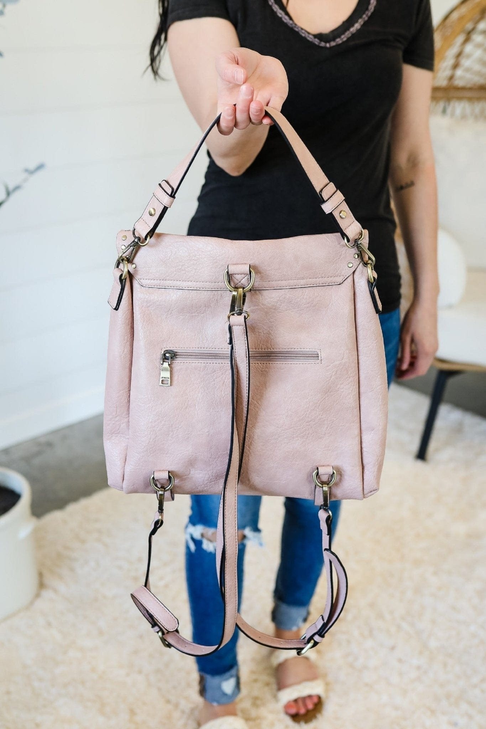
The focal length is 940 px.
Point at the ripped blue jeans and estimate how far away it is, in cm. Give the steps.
Position in the image: (288, 571)
Opposite edges: (200, 691), (398, 312)
Size in the image = sqrt((398 - 200)^2 + (691 - 312)^2) = 428 px
Actual size: about 76.2 cm
Depth = focal length * actual size / size in the image = 940 * 76.2 / 428 = 167.4 cm
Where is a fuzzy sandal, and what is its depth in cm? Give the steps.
Position in the image: (299, 690)
Opposite edges: (278, 650), (313, 718)
Size in the image = sqrt((313 - 278)^2 + (718 - 650)^2) = 76 px
Actual size: about 14.6 cm
Depth = focal length * actual size / size in the image = 940 * 14.6 / 76 = 180.6 cm
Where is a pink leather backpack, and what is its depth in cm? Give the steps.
Position in the image: (244, 379)
Opposite edges: (226, 641), (270, 112)
Size in the image = sqrt((270 - 226)^2 + (641 - 112)^2) = 531 px
Actual size: about 72.9 cm
Depth = focal length * actual size / size in the image = 940 * 72.9 / 531 = 129.1 cm
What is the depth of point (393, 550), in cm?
226.0
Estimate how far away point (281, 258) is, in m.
1.263
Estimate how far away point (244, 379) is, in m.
1.251
